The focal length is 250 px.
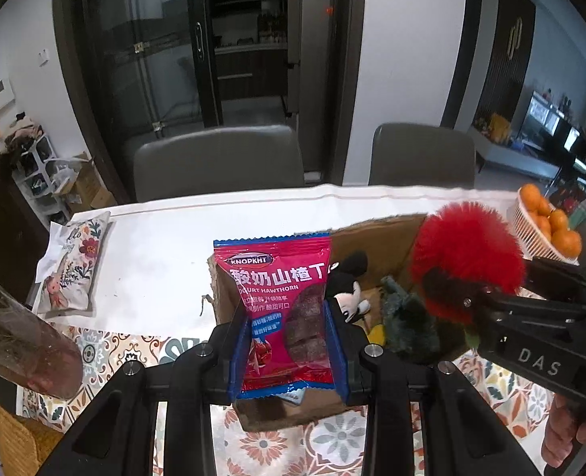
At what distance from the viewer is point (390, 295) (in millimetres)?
267

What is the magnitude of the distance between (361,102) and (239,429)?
1.377m

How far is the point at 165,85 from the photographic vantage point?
102.7cm

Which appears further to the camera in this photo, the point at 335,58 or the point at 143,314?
the point at 335,58

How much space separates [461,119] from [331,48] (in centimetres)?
204.0

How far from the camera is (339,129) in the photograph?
4.123 feet

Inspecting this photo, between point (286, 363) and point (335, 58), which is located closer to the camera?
point (286, 363)

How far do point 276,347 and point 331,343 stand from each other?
0.090 ft

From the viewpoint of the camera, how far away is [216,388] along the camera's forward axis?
0.063m

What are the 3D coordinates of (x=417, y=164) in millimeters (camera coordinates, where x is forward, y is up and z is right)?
(545, 186, 312)

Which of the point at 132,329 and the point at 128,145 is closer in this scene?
the point at 132,329

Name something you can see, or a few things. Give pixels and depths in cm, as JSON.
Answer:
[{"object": "Mickey Mouse plush", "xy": [345, 286], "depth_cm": 23.6}, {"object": "red hawthorn snack packet", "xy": [279, 310], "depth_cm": 10.2}]

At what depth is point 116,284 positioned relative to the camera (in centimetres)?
34.5

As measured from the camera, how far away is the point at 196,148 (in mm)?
461

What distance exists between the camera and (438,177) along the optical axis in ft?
1.855

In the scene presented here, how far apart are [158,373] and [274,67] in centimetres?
321.7

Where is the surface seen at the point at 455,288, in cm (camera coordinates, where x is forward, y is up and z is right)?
(10.8, -2.6, 8.5)

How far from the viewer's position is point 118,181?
135.8cm
